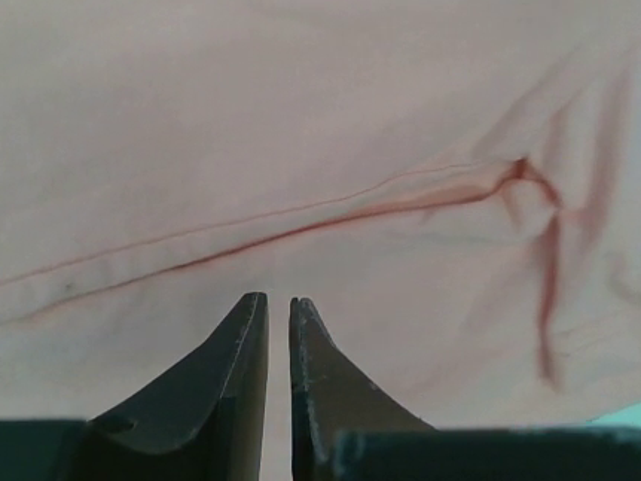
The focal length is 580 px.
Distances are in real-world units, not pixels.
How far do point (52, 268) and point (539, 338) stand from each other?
164mm

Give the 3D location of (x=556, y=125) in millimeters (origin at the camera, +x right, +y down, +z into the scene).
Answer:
(75, -36, 182)

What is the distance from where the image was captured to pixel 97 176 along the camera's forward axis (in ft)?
0.542

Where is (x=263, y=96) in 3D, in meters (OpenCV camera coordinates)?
(-0.016, -0.041, 0.165)

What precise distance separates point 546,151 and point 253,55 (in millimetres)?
97

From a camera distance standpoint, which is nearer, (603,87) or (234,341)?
(234,341)

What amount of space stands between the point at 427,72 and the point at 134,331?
121 millimetres

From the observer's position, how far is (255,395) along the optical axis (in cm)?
10.6

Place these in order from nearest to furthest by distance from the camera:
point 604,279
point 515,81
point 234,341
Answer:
point 234,341 → point 515,81 → point 604,279

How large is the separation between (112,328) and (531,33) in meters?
0.157

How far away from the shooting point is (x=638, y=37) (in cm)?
17.6

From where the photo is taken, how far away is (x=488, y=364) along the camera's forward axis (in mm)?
208

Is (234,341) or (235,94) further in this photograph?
(235,94)

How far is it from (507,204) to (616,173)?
4.0 cm

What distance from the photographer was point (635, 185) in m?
0.193

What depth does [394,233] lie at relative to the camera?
7.31 inches

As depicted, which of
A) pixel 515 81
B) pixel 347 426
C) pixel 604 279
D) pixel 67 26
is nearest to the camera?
pixel 347 426

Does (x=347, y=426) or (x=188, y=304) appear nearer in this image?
(x=347, y=426)

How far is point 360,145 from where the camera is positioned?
0.174 meters

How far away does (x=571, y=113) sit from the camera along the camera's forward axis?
0.181 m

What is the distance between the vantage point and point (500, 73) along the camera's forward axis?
17.3 centimetres

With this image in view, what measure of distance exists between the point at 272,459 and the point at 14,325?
98 millimetres

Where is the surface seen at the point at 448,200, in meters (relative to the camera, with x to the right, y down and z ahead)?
(0.040, -0.013, 0.184)
